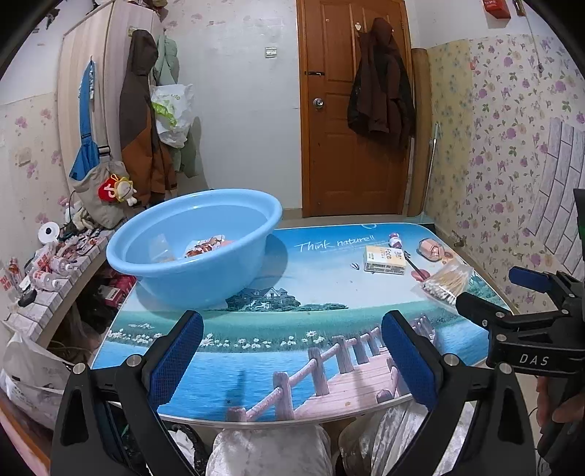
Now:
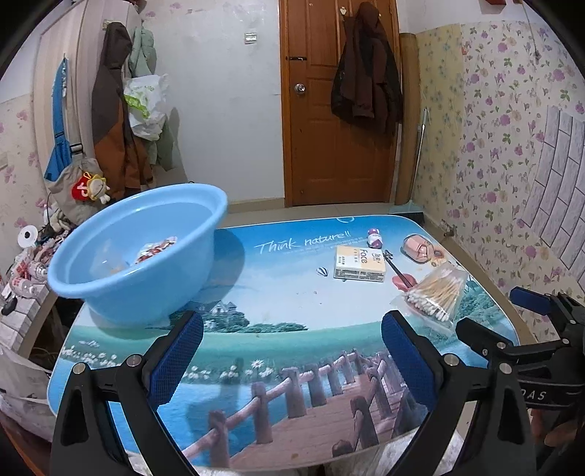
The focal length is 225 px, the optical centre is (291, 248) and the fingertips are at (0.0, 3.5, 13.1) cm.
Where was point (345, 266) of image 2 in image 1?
[374, 261]
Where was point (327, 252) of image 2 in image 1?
[357, 251]
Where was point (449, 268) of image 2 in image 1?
[456, 264]
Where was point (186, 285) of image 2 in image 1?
[242, 275]
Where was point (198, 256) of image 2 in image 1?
[256, 251]
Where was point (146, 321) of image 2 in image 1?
[203, 305]
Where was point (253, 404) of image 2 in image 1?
[311, 364]
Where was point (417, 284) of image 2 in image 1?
[431, 276]
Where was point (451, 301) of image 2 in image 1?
[459, 289]
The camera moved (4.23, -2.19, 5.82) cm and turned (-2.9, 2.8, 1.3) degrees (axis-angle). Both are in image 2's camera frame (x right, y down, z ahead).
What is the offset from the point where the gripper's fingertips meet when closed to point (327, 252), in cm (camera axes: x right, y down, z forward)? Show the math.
Match in image 1: (357, 251)
Lens distortion: too large to triangulate
Depth: about 32.4 cm
Right of the camera = (x - centre x) * depth / focal length = (327 - 291) * 32.4 / 225 = 5.2 cm
Down from the camera = (y - centre y) * depth / focal length = (252 - 248) * 32.4 / 225 = 0.6 cm
From the fingertips = (right, down, depth) - fingertips = (5.2, 0.6, 32.4) - (0.0, 3.5, 13.1) = (5.2, -2.9, 19.3) cm
Would closing now pinch that exact spot? no
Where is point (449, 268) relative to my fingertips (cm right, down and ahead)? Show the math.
Match in image 1: (456, 264)
Lens distortion: too large to triangulate
Depth: about 23.7 cm
Right of the camera: about 20.2 cm
Down from the camera: about 2.6 cm
From the fingertips = (right, down, depth) - fingertips = (20.2, 2.6, 23.7) - (0.0, 3.5, 13.1) = (20.2, -0.9, 10.6) cm
Would closing now pinch that exact spot? no
